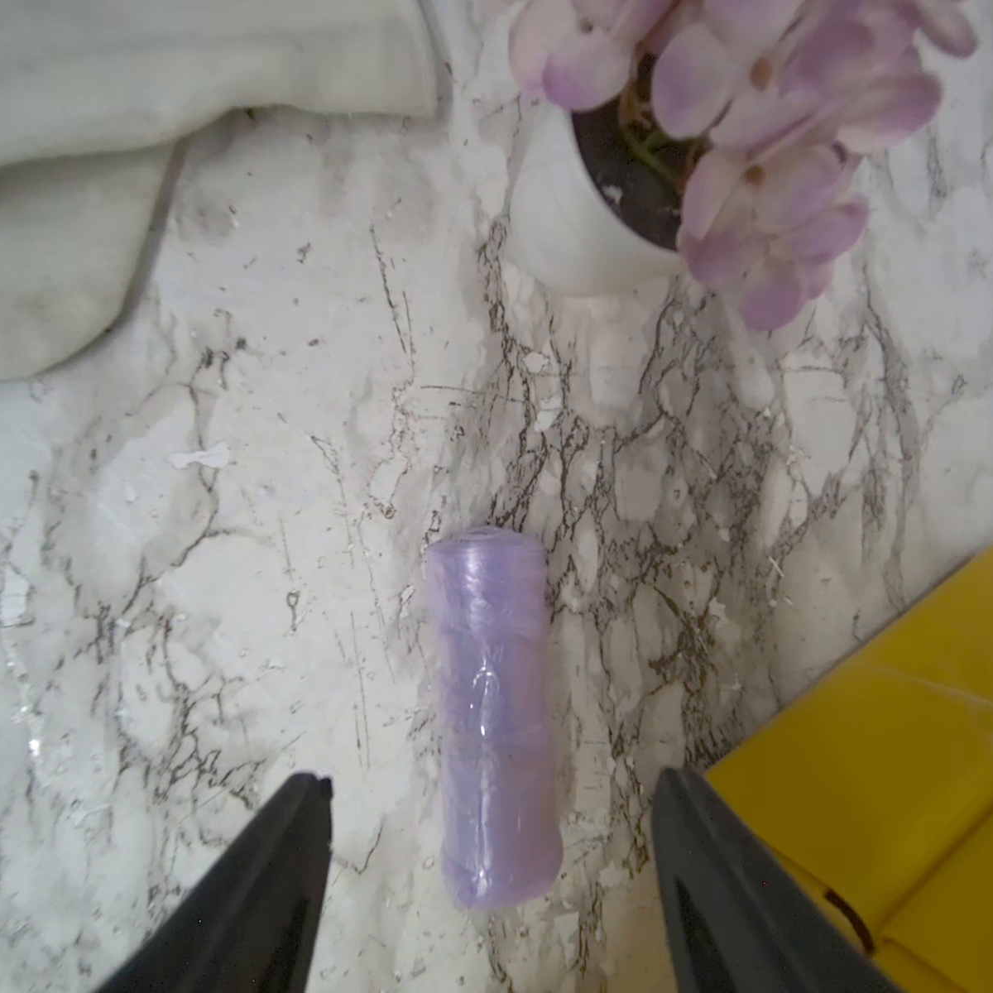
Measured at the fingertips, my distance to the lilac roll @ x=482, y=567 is 69 mm.
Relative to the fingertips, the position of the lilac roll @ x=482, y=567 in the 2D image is higher.
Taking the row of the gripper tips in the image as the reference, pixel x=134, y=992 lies below it.
